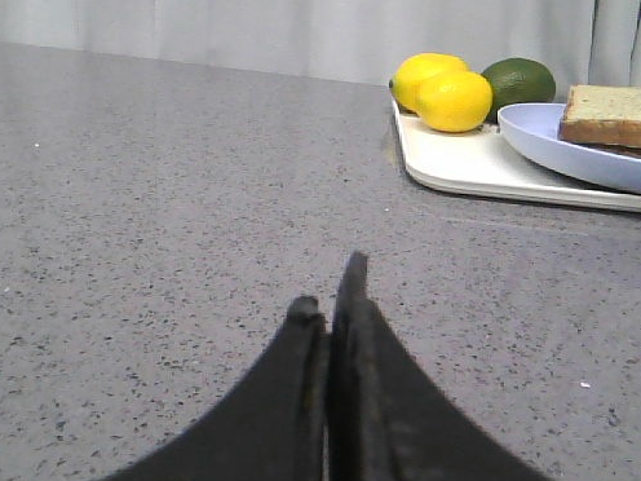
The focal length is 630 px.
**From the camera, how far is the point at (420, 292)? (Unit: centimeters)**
32cm

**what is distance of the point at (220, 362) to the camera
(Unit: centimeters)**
26cm

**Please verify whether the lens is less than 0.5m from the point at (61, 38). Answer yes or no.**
no

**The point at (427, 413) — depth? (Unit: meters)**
0.08m

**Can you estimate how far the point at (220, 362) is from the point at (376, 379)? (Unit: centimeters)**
18cm

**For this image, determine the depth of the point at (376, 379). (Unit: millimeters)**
89mm

